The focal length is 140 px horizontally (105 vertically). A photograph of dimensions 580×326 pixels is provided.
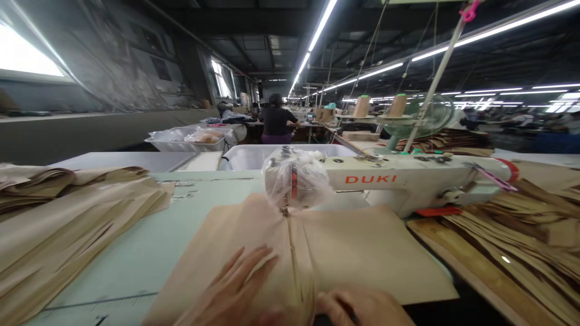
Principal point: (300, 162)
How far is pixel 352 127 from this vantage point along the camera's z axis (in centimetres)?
155.1

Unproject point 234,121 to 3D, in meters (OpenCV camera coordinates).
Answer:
(-0.983, -0.808, 2.082)

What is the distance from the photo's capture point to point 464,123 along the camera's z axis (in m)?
2.06

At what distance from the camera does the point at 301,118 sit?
2205mm

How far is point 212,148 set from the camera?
1336mm

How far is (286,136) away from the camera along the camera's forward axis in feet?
6.31

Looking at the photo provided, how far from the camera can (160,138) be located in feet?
4.52

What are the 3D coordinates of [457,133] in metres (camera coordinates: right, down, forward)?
(0.956, -0.230, 0.847)

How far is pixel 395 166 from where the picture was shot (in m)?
0.28

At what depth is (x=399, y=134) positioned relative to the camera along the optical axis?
0.92 meters

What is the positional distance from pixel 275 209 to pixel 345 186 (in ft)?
0.74

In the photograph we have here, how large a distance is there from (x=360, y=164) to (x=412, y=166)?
4.39 inches

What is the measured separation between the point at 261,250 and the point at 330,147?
119.9 cm

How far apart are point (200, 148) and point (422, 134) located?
70.31 inches

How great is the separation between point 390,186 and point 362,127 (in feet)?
4.85

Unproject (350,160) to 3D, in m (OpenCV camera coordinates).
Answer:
(0.106, -0.003, 0.292)

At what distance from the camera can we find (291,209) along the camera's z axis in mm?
408

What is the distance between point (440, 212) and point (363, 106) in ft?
1.72
